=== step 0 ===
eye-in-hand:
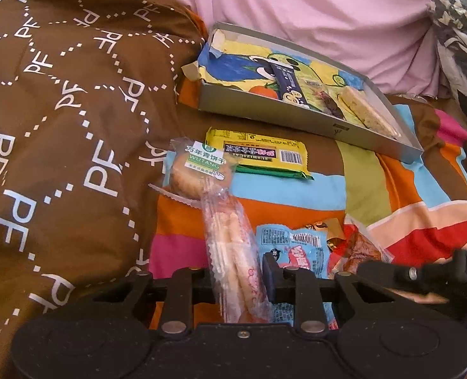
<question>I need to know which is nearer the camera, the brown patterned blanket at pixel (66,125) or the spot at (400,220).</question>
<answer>brown patterned blanket at pixel (66,125)</answer>
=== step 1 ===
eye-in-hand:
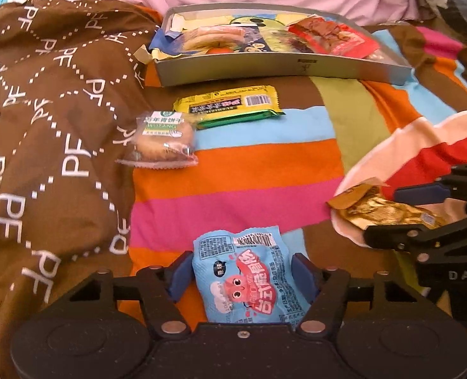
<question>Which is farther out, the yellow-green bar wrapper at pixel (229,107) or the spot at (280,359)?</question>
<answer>yellow-green bar wrapper at pixel (229,107)</answer>
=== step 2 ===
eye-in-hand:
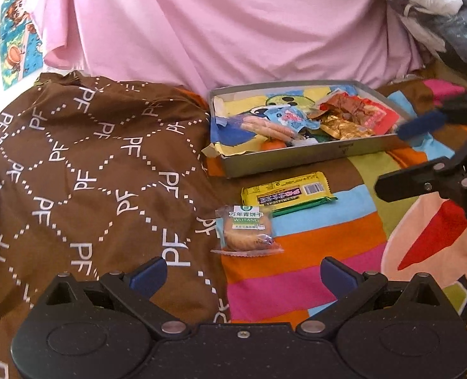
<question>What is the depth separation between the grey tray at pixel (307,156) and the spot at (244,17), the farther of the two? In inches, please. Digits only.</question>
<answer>4.4</answer>
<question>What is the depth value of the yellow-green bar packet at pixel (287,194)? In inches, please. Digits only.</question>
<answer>10.8</answer>
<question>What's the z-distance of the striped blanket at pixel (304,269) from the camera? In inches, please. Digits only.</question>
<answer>8.4</answer>
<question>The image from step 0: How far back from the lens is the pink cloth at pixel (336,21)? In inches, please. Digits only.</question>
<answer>14.2</answer>
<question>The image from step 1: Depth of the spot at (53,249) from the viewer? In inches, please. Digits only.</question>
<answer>4.7</answer>
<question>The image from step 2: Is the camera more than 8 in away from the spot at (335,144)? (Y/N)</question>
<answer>Y</answer>
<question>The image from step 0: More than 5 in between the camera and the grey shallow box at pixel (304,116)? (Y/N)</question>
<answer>Y</answer>
